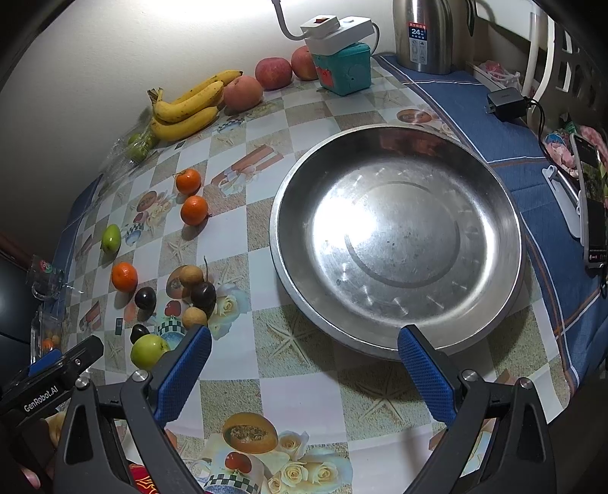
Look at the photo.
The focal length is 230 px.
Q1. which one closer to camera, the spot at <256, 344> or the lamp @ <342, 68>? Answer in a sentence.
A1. In this photo, of the spot at <256, 344> and the lamp @ <342, 68>, the one closer to the camera is the spot at <256, 344>.

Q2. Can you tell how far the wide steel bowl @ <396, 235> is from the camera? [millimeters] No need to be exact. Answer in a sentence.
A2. The wide steel bowl @ <396, 235> has a depth from the camera of 201 millimetres.

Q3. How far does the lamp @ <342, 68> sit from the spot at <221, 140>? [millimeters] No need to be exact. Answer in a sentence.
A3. distance from the spot at <221, 140> to the lamp @ <342, 68> is roughly 226 millimetres

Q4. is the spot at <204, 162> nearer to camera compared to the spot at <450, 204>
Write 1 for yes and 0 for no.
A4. 0

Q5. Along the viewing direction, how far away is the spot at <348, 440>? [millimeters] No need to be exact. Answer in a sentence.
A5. The spot at <348, 440> is at a depth of 139 millimetres.

